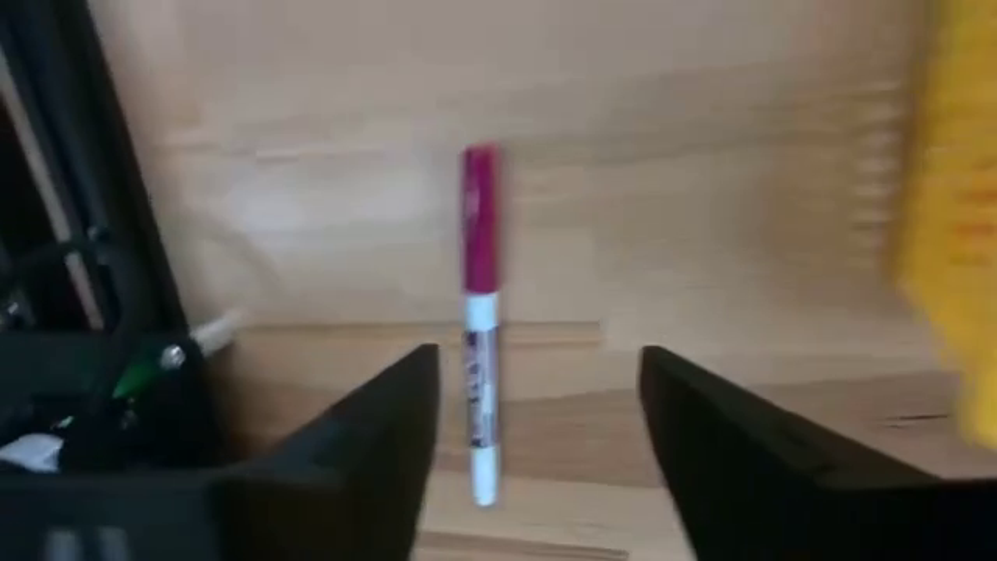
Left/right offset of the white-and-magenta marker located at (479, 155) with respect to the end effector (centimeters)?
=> left: 1.8cm
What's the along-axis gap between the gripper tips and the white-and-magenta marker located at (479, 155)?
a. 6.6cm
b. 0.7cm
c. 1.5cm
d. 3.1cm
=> a
